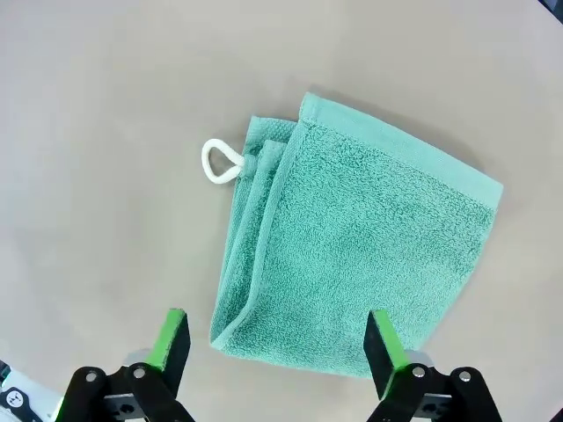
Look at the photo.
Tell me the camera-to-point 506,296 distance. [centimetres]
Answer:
~24.0 centimetres
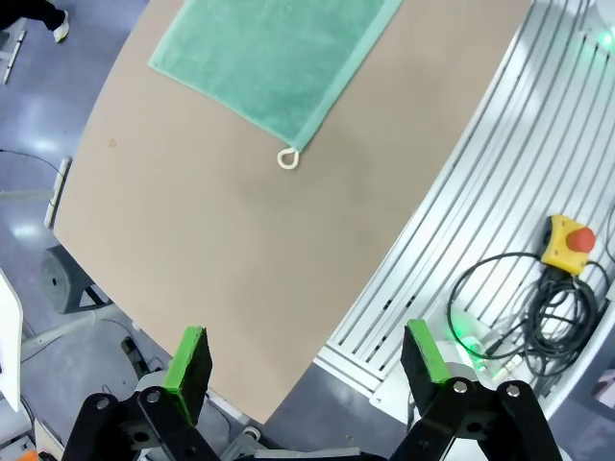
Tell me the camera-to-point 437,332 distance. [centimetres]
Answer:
~56.3 centimetres
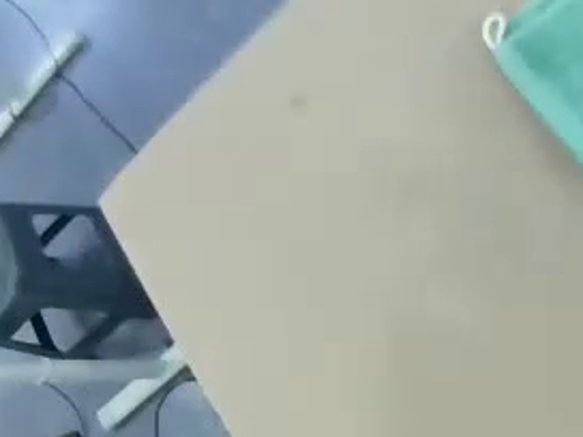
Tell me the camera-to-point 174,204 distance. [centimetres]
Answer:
~83.3 centimetres
